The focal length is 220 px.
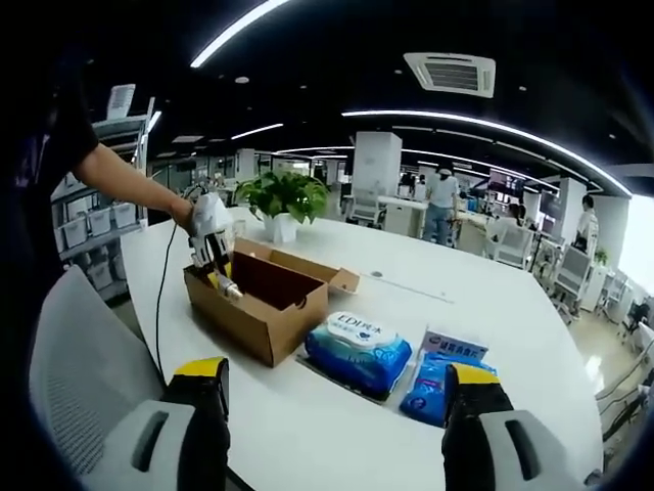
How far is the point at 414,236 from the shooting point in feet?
11.298

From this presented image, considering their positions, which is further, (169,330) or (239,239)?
(239,239)

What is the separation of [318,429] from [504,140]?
6065 millimetres

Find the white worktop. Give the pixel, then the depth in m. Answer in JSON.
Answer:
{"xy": [338, 430], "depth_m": 0.210}

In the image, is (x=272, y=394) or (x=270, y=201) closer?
(x=272, y=394)

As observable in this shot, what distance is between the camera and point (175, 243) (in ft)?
2.620

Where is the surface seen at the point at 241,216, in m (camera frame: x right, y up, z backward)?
(-0.684, 0.337, -1.407)

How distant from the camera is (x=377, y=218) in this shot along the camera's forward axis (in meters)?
3.432

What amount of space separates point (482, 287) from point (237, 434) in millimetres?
760

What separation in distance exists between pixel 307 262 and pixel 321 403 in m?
0.402

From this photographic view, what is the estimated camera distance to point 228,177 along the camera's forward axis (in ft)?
17.731

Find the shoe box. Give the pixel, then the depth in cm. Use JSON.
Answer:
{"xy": [260, 307], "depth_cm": 44.3}

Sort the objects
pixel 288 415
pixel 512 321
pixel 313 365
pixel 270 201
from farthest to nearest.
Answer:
1. pixel 270 201
2. pixel 512 321
3. pixel 313 365
4. pixel 288 415

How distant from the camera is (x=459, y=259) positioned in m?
0.874

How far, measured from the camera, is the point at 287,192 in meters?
0.779

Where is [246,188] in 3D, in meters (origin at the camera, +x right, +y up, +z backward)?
(-0.365, 0.301, -0.776)

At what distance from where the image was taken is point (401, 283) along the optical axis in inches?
23.93

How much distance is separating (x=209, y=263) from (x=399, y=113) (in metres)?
4.335

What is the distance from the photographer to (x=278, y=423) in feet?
0.685
